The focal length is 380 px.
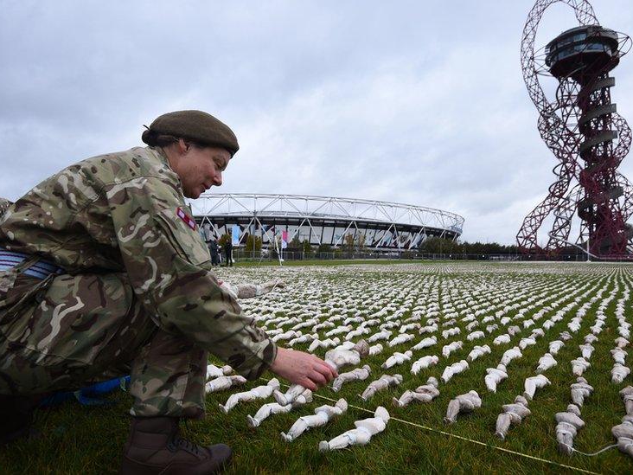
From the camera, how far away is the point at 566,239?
5845 cm

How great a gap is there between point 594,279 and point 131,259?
19664mm

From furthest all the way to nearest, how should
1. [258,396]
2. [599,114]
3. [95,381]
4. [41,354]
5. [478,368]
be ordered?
[599,114] > [478,368] > [258,396] > [95,381] > [41,354]

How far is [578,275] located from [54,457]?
22689 mm

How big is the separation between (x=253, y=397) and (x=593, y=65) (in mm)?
74695

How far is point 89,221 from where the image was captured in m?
1.92

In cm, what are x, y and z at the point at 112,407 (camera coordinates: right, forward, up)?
(-152, 284, -126)

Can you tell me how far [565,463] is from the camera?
2.03 metres

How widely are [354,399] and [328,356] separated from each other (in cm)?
52

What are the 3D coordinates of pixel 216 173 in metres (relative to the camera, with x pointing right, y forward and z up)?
(-0.64, 2.46, 0.41)

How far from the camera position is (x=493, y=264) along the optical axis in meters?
40.4

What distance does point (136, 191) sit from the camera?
1822 millimetres

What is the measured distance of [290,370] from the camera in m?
1.92

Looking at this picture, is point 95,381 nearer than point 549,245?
Yes

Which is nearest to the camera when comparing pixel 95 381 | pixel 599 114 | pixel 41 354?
pixel 41 354

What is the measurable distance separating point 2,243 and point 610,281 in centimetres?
1837

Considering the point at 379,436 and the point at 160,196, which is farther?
the point at 379,436

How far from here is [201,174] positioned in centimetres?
240

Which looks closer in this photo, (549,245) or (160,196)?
(160,196)

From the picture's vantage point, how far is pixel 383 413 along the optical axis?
256 cm

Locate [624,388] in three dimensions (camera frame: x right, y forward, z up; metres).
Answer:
(2.46, 3.04, -1.20)

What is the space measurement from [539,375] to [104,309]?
326 cm

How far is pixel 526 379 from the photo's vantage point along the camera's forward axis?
3.12 meters
